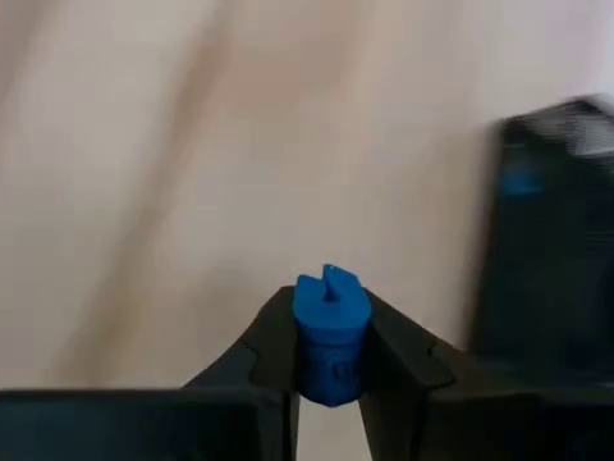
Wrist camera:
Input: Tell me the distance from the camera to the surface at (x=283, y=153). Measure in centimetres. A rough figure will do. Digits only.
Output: 15
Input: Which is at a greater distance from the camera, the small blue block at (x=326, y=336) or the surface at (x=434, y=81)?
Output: surface at (x=434, y=81)
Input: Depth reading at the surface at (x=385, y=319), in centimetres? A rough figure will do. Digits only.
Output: 8
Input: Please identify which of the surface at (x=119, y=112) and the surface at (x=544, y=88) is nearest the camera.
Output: surface at (x=119, y=112)
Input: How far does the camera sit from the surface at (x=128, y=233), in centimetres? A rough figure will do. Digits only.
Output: 13
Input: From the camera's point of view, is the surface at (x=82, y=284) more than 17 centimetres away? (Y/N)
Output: N
